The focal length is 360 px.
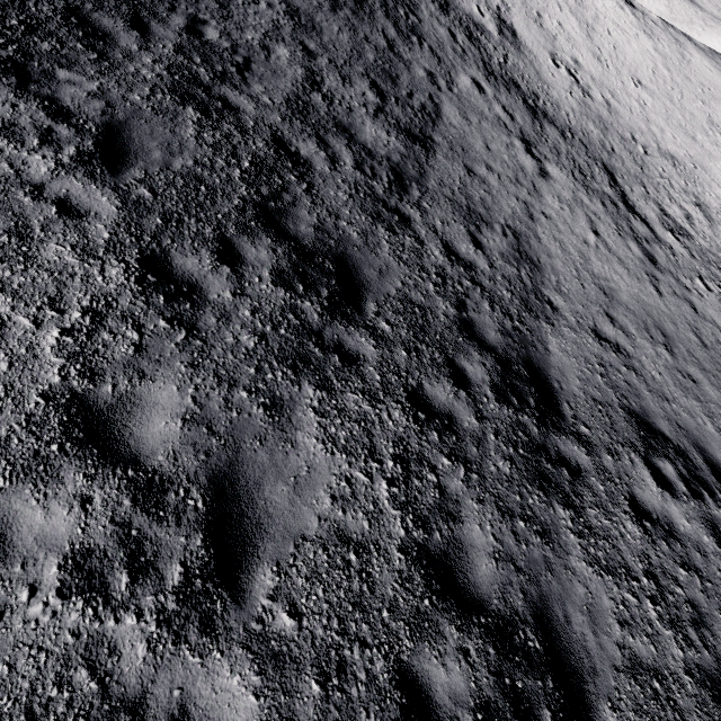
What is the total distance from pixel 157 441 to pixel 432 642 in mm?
3585

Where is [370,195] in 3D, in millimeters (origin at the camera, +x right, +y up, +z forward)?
(207, 3570, 7797)

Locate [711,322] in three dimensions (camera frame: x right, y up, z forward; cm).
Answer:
(1092, 117, 1122)

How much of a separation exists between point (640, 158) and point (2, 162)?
2243 cm

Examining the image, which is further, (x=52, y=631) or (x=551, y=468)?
(x=551, y=468)

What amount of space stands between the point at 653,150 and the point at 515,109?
8.81m

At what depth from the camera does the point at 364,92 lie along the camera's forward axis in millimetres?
9812

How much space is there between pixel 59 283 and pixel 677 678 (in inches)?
353

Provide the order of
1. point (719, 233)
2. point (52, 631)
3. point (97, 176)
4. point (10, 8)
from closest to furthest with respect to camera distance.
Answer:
point (52, 631)
point (97, 176)
point (10, 8)
point (719, 233)

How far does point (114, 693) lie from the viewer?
9.21ft

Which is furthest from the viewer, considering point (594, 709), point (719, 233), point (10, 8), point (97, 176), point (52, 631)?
point (719, 233)

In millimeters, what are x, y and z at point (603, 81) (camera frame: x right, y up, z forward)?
(12848, 14756, 19078)

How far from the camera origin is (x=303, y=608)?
11.6 ft

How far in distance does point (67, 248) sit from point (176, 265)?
1206 millimetres

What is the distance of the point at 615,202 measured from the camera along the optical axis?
44.9ft

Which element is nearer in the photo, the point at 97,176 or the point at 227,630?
the point at 227,630

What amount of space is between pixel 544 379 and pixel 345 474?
465 cm

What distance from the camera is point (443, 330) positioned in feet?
21.4

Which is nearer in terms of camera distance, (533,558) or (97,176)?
(533,558)

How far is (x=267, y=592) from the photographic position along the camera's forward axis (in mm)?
3512

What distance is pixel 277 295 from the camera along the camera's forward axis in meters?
5.43

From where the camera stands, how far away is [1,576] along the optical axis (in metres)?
2.91

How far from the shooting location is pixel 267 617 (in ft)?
11.2
